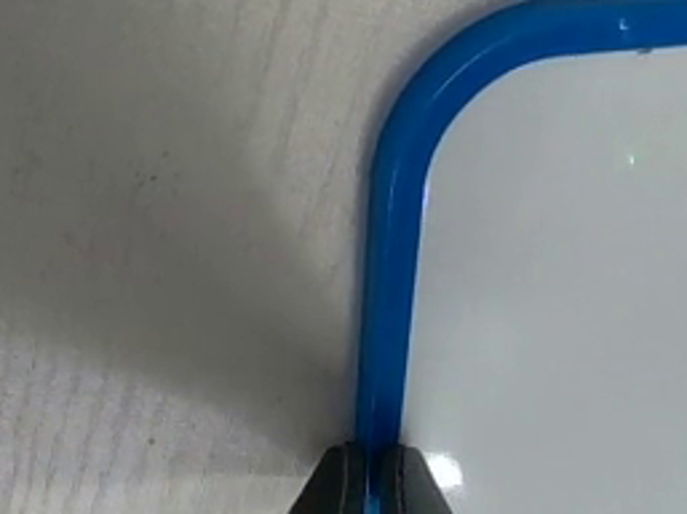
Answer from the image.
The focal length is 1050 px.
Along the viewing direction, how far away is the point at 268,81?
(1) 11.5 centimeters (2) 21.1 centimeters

1

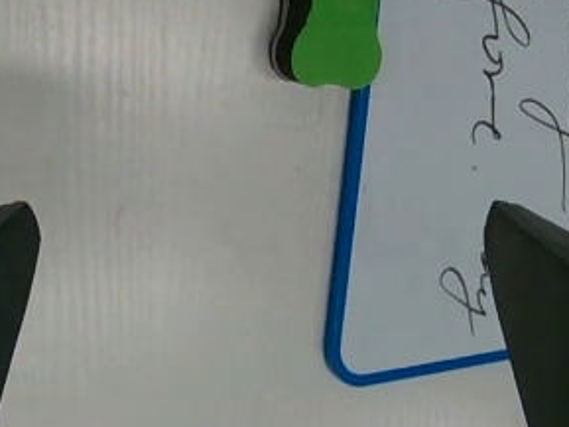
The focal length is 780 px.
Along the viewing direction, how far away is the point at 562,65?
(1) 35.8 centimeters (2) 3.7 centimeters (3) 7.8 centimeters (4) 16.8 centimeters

1

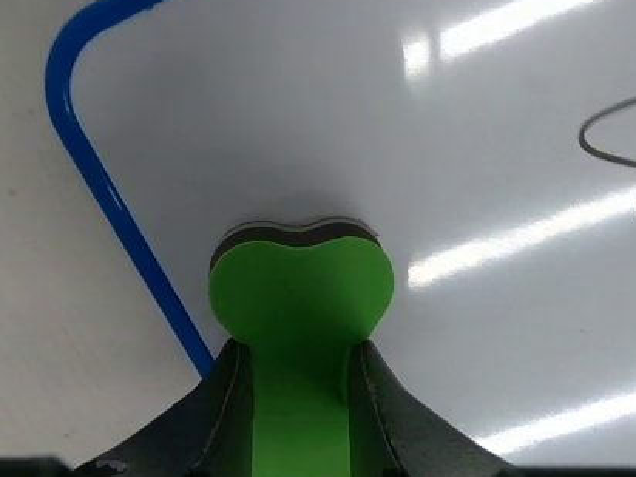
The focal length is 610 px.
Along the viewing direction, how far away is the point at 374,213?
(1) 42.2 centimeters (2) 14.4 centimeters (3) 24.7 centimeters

2

